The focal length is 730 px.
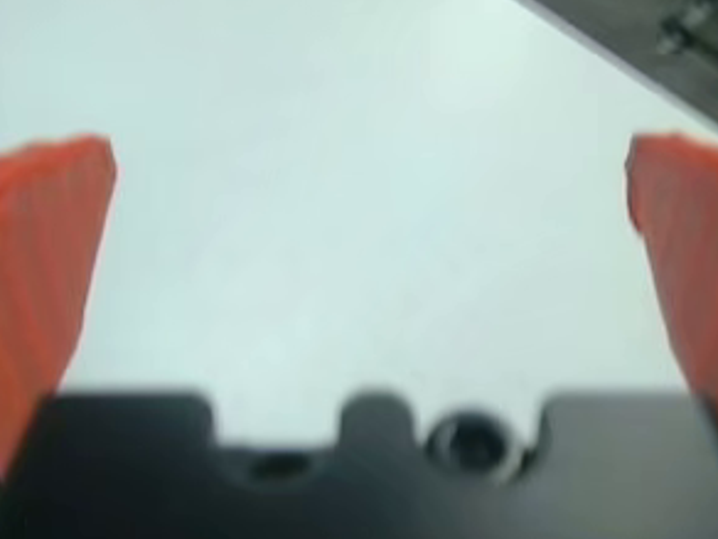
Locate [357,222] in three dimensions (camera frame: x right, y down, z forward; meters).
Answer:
(-0.001, -0.022, 0.336)

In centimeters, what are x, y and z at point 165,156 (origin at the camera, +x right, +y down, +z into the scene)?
(-8.6, -5.1, 32.5)

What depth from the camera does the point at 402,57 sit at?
0.460 metres

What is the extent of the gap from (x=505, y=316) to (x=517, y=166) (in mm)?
122

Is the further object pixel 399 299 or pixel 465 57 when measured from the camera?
pixel 465 57

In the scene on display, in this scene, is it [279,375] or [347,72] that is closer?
[279,375]

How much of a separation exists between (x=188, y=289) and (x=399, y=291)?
0.090 meters

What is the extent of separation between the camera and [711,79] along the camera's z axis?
7.959ft

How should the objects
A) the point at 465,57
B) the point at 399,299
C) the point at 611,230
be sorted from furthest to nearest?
the point at 465,57, the point at 611,230, the point at 399,299

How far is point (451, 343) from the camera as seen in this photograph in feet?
1.002

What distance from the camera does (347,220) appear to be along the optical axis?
13.22 inches

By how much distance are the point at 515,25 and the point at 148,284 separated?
39.7 centimetres

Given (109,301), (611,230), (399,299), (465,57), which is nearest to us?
(109,301)

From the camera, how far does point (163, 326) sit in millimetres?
264

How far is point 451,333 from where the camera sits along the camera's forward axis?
30.9 cm

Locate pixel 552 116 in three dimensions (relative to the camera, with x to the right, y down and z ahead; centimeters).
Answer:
(12.7, -10.0, 47.5)

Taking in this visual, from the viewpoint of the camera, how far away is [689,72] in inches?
95.26

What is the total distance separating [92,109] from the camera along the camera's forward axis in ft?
1.078

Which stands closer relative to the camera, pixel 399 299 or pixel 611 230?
pixel 399 299

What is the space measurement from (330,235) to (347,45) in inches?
6.94

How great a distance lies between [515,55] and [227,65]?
230mm

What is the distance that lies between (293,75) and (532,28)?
9.82 inches

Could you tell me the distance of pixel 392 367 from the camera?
286 millimetres
